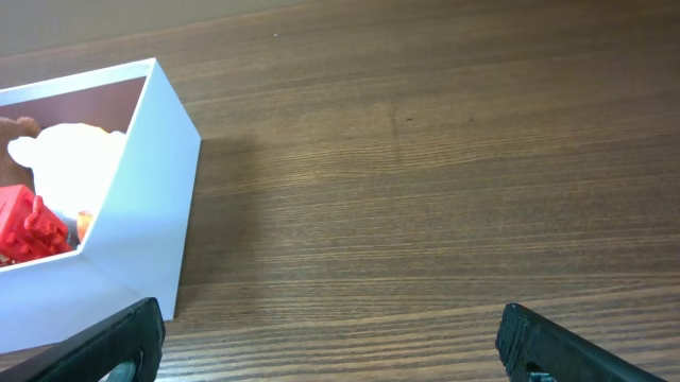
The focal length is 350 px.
Right or left: which way to slide the gripper toward the brown plush at <22, 127>?
A) right
B) left
Answer: B) left
What's the approach distance from the fingertips to the brown plush at <22, 127>?
A) 0.398 meters
B) 0.103 meters
C) 0.781 meters
D) 0.203 meters
Answer: D) 0.203 meters
